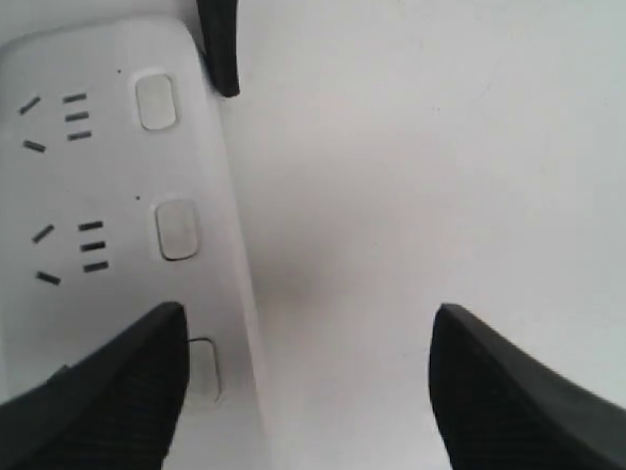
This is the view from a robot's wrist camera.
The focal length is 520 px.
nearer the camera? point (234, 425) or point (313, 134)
The closer one is point (234, 425).
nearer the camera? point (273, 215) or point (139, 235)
The closer one is point (139, 235).
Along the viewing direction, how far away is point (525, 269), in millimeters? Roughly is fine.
I'd say 178 millimeters.
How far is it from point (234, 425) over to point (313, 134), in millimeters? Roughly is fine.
Roughly 99 millimeters.
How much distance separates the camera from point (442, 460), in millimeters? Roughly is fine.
It's 169 millimeters away.
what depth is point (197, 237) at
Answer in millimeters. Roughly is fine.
The camera is 156 millimeters from point (197, 237).
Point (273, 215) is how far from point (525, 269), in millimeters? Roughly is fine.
My estimate is 86 millimeters.
